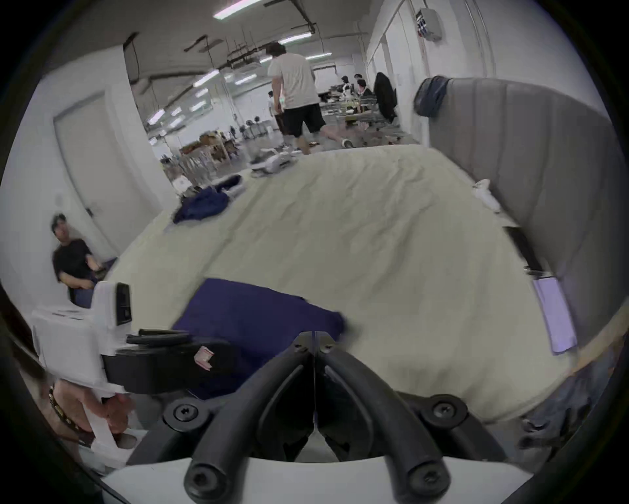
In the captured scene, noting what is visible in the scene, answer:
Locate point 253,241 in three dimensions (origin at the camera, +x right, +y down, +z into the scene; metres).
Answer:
(-0.165, -0.030, 0.485)

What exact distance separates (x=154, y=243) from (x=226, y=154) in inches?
213.28

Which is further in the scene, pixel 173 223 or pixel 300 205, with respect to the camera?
pixel 173 223

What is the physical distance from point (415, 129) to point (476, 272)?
3.351 meters

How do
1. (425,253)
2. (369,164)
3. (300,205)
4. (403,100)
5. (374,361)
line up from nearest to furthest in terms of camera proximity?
(374,361) < (425,253) < (300,205) < (369,164) < (403,100)

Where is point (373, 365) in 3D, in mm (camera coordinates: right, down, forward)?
(80, 153, 216)

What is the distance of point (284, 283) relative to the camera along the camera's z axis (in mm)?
361

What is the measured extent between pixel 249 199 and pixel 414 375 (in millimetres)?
751

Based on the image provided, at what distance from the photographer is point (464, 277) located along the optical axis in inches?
10.41

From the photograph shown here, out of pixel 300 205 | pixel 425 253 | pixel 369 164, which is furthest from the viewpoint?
pixel 369 164

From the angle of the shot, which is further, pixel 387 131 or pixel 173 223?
pixel 387 131

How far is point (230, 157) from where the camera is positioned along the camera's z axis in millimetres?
5089

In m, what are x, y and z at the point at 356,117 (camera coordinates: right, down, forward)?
(0.775, -2.467, 2.768)

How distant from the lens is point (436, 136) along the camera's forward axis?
0.672 meters

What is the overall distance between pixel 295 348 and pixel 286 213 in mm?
495

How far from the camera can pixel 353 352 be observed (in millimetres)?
237

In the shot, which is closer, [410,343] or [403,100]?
[410,343]

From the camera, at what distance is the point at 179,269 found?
48.7 centimetres

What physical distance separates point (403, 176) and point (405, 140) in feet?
9.267

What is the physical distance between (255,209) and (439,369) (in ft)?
2.154

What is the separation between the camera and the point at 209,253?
500 mm

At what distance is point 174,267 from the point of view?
1.658 ft

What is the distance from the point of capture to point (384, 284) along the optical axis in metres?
0.304
